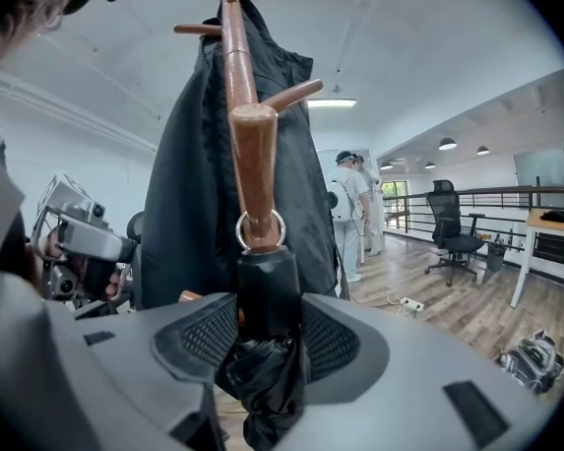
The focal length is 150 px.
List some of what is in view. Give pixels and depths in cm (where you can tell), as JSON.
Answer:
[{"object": "metal ring", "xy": [260, 230]}, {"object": "black folded umbrella", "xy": [269, 306], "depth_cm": 8.6}]

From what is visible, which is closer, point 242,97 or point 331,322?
point 331,322

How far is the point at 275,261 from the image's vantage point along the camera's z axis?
90 millimetres

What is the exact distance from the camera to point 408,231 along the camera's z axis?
3.002m

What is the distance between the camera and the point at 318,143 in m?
3.390

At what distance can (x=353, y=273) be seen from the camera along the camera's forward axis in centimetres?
188.7

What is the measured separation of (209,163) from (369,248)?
127.72 inches

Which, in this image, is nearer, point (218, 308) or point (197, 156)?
point (218, 308)

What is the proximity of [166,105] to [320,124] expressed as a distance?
3.672m

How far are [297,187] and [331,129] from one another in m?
4.211

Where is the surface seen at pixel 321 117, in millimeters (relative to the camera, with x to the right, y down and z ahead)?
(1008, -2674, 3177)

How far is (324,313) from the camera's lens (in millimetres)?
69

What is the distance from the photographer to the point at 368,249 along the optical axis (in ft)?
9.080

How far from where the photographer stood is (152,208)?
152mm

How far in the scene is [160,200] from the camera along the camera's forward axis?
153mm

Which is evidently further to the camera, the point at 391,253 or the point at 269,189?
the point at 391,253

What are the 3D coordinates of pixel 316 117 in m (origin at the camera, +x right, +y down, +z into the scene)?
(0.887, -2.679, 3.194)

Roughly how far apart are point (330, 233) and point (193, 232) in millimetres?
168
